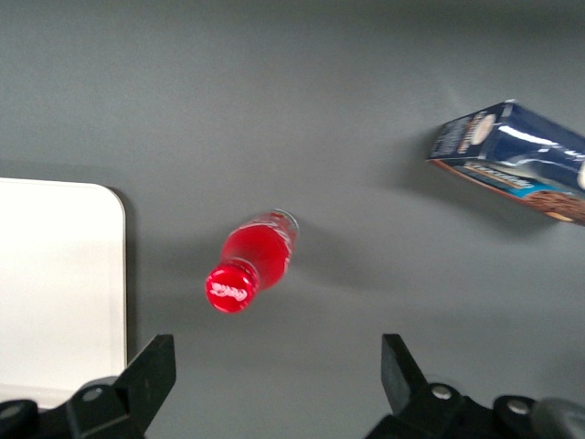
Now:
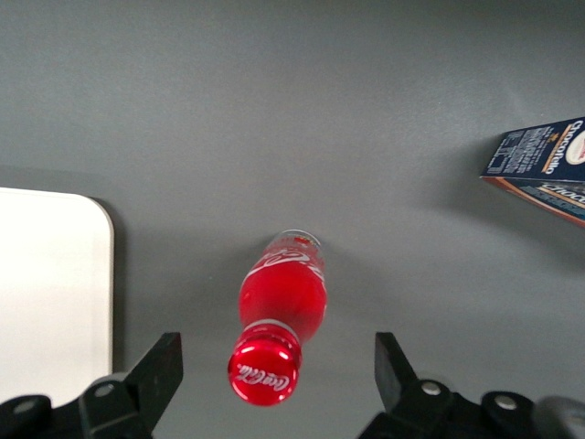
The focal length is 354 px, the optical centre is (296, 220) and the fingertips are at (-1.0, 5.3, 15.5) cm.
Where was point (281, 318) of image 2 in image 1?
[247, 259]
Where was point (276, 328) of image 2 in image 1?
[241, 262]
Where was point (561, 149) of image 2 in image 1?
[470, 134]
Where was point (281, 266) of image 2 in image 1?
[252, 228]
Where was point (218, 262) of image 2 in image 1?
[211, 237]
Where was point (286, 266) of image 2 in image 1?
[256, 228]
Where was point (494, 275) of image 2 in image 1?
[443, 243]
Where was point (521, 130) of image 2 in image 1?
[454, 120]
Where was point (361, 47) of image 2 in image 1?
[323, 54]
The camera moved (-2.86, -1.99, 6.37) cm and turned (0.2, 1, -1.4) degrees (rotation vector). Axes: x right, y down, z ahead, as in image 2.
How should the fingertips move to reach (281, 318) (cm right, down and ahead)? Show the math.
In image 1: (247, 259)
Lens distortion: small
Corrected for the turn = (247, 259) rotated by (-0.2, -1, 1.4) degrees = (240, 259)
Shift in y = 259 - 318 = -59 px
Pixels from centre = 259 - 220 = 39 px
Depth = (focal length · move down - pixels from centre · move ahead) / shift = (354 · (-1.99) - 39 · 6.37) / (-59) = (-704.46 - 248.43) / (-59) = -952.89 / (-59) = 16.2 cm
Right of the camera = (x - centre x) · depth / focal length = (281 - 296) · 16.2 / 354 = -0.7 cm
Down from the camera = (y - centre y) · depth / focal length = (318 - 220) · 16.2 / 354 = 4.5 cm
From the fingertips = (right, down, depth) - fingertips = (-0.7, 4.5, 16.2) - (-1.0, 5.3, 15.5) = (0.3, -0.8, 0.7) cm
Would the fingertips close on that exact spot? maybe
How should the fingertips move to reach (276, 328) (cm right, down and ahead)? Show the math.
In image 1: (241, 262)
Lens distortion: small
Corrected for the turn = (241, 262) rotated by (-0.2, -1, 1.4) degrees = (234, 262)
Shift in y = 262 - 328 = -66 px
Pixels from centre = 262 - 220 = 42 px
Depth = (focal length · move down - pixels from centre · move ahead) / shift = (354 · (-1.99) - 42 · 6.37) / (-66) = (-704.46 - 267.54) / (-66) = -972 / (-66) = 14.7 cm
Right of the camera = (x - centre x) · depth / focal length = (276 - 296) · 14.7 / 354 = -0.8 cm
Down from the camera = (y - centre y) · depth / focal length = (328 - 220) · 14.7 / 354 = 4.5 cm
From the fingertips = (right, down, depth) - fingertips = (-0.8, 4.5, 14.7) - (-1.0, 5.3, 15.5) = (0.2, -0.8, -0.8) cm
Would the fingertips close on that exact spot? yes
